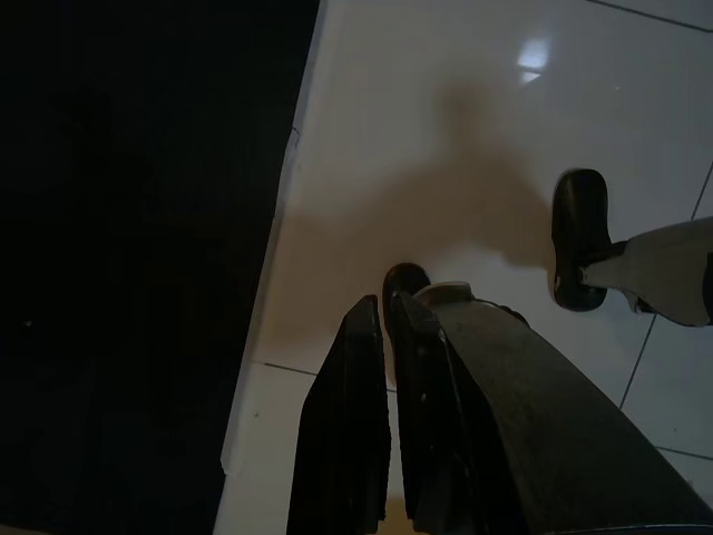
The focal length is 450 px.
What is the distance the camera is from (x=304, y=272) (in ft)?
1.96

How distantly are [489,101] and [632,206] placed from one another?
250 millimetres

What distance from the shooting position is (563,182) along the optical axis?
592mm

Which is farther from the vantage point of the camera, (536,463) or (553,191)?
(553,191)

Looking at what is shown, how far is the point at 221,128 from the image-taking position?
0.56 meters

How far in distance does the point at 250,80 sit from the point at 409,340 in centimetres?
54.9

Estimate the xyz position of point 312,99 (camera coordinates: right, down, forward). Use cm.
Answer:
(-5.6, -21.4, 56.5)

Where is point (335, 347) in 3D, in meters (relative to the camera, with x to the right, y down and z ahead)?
(-0.004, 0.015, 0.088)

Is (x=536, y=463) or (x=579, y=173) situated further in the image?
(x=579, y=173)

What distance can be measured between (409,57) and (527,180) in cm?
22.5

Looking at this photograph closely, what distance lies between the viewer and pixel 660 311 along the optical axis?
39.1cm

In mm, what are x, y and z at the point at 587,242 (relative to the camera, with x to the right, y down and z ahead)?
(294, -33, 564)

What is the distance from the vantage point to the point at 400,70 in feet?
1.85

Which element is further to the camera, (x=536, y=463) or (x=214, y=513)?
(x=214, y=513)

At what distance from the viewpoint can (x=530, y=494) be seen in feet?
0.23

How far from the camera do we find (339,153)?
1.889 ft

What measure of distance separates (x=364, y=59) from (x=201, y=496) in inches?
25.26

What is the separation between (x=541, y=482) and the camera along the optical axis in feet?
0.23

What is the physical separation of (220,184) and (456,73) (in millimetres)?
335

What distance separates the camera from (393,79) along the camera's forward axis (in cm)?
56.6

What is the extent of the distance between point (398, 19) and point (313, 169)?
0.703 feet
